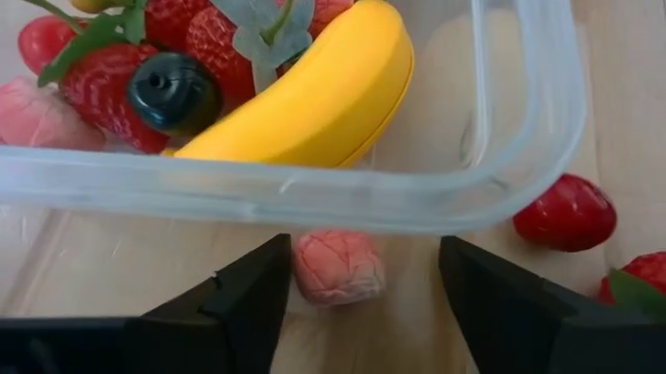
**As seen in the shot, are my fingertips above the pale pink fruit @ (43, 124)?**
No

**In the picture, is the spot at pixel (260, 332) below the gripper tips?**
Yes

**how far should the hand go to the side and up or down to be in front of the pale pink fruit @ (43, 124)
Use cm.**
10.1 cm to the left and 3.9 cm up

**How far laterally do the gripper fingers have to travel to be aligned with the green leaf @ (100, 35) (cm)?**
8.6 cm to the left

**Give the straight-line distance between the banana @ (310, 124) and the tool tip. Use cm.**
4.4 cm

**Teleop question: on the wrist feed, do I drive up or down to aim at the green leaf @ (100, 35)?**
Up

